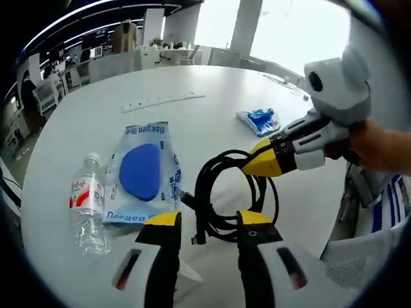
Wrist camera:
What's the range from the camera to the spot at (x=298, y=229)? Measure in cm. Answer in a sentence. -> The depth is 17.3 centimeters.
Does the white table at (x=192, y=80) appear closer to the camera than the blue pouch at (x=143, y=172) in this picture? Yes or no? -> No.
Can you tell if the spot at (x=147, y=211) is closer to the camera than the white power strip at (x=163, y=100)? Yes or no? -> Yes.
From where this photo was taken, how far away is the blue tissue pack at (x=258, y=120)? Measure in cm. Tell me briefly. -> 36.0 centimeters from the camera.
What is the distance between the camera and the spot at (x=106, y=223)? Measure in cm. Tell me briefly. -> 11.8 centimeters or so.
